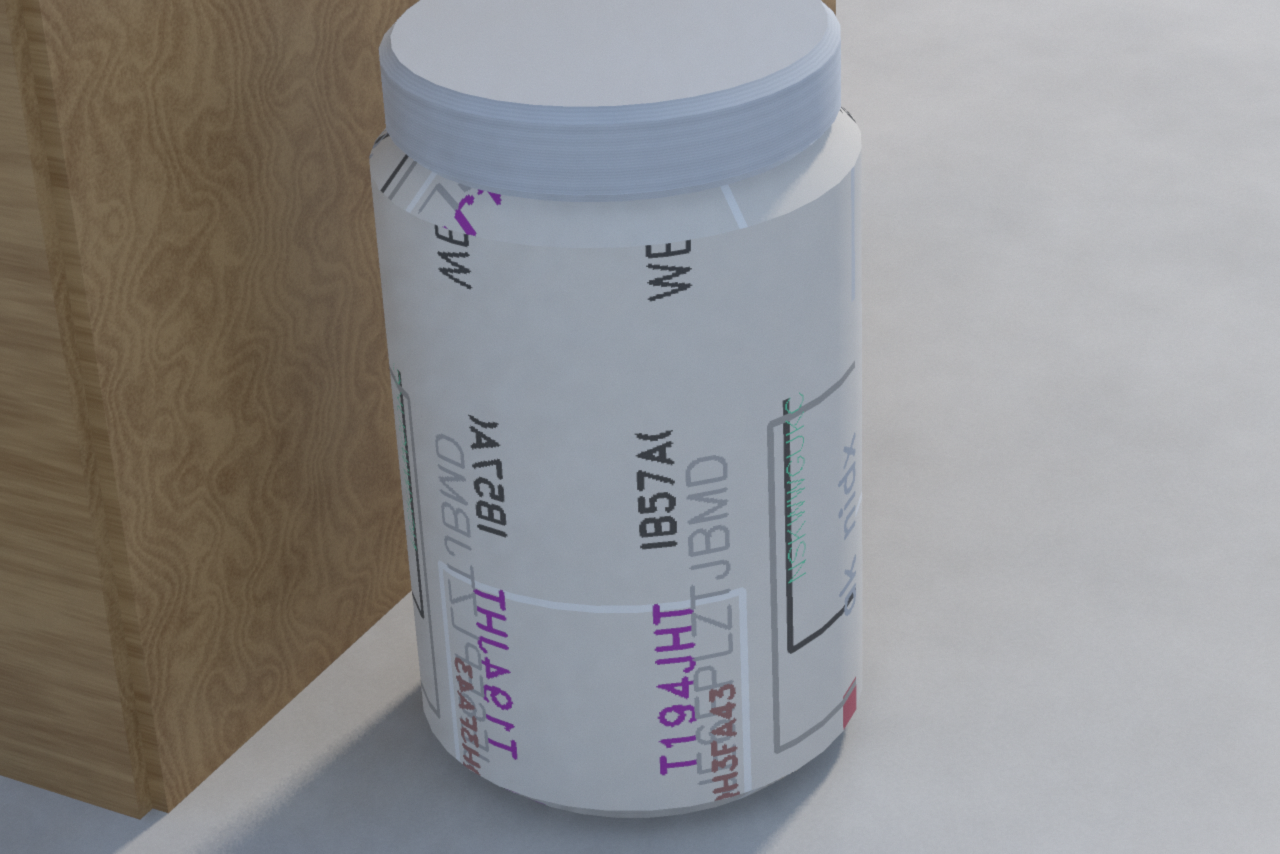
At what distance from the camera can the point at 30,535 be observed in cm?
42.5

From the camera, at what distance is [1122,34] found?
75.2cm

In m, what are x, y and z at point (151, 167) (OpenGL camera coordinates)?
(-0.076, 0.040, -0.408)

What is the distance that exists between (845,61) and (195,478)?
0.354 metres

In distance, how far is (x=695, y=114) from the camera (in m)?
0.379

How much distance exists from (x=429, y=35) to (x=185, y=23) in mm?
38

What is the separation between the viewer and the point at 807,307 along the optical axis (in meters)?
0.402

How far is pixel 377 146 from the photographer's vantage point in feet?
1.368

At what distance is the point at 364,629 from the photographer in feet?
1.617

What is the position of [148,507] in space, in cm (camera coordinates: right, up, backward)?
(-7.9, -1.3, -42.4)

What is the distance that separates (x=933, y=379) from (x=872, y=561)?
3.02 inches

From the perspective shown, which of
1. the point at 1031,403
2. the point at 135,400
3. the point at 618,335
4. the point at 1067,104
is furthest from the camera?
the point at 1067,104

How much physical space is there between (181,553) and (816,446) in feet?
0.352

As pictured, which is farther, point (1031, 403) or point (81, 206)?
point (1031, 403)

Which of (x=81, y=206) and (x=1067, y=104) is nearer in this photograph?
(x=81, y=206)

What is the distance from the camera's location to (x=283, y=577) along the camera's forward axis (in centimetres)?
46.4

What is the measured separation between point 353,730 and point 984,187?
0.871 ft

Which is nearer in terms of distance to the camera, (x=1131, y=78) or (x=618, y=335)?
(x=618, y=335)

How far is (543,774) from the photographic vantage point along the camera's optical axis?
0.432 meters

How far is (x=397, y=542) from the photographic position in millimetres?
497

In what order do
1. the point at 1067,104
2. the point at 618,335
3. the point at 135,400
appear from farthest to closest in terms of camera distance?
the point at 1067,104 → the point at 135,400 → the point at 618,335

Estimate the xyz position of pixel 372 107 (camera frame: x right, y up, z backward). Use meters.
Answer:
(-0.047, 0.056, -0.461)

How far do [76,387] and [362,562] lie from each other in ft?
0.306
